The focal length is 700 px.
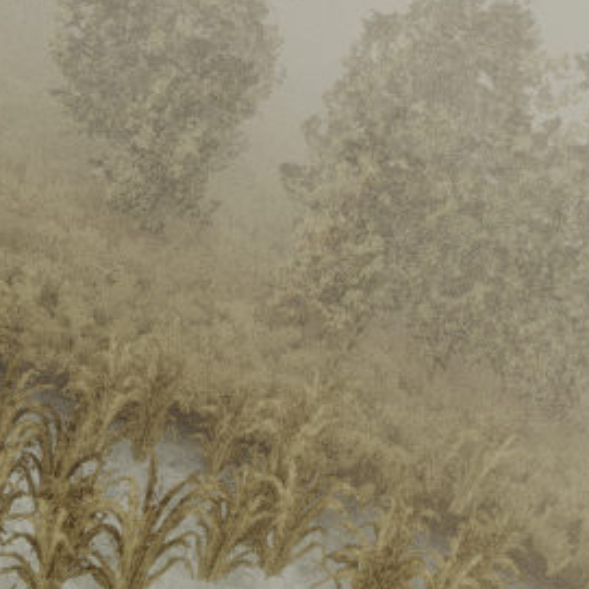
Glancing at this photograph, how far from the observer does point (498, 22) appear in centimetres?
1184

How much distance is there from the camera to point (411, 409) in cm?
1025

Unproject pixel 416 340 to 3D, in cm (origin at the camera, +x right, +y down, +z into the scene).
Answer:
(224, 85, 1235)

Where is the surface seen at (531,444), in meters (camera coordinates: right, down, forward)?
(3.80, 2.41, 10.58)

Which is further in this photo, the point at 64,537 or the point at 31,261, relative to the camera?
the point at 31,261

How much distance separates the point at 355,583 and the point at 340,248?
20.8ft

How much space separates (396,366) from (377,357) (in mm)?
392

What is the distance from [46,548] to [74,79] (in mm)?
9667

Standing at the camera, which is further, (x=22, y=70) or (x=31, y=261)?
(x=22, y=70)

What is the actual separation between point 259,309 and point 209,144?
9.37 ft

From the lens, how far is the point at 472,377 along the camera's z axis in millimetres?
12274

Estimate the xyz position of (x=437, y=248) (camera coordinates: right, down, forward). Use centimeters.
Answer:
(230, -70, 1080)

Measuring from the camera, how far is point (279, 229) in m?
15.5

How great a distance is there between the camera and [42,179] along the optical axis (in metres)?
13.5

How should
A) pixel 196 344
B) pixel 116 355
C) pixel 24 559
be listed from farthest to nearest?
pixel 196 344
pixel 116 355
pixel 24 559

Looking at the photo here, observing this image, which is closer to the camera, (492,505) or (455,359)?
(492,505)

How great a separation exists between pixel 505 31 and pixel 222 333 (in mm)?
6604

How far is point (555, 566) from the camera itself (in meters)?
8.55

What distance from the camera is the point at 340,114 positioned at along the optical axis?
49.0ft

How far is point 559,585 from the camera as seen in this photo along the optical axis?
27.1 ft

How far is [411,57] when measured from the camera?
41.2 ft

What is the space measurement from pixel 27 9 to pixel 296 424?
79.3 ft

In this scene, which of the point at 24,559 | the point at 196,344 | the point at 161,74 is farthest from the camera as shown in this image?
the point at 161,74
